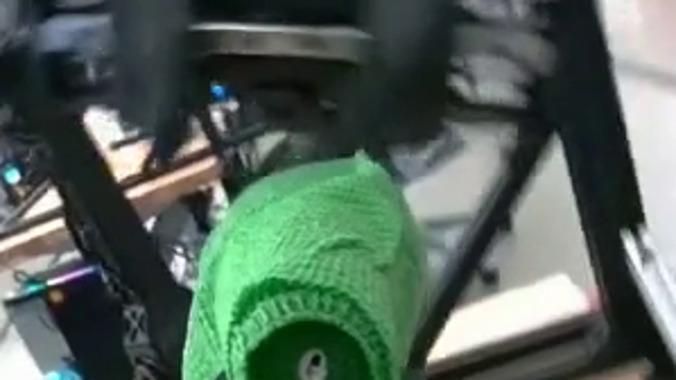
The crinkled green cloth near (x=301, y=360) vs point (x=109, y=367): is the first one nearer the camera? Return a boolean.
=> true
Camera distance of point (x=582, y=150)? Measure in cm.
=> approx. 54.4 centimetres
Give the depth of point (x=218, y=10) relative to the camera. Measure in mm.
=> approx. 253 millimetres
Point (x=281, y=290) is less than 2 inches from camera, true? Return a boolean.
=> false
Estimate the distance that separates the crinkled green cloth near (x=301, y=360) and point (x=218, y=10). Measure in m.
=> approx. 0.191 metres
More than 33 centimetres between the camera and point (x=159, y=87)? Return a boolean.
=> false
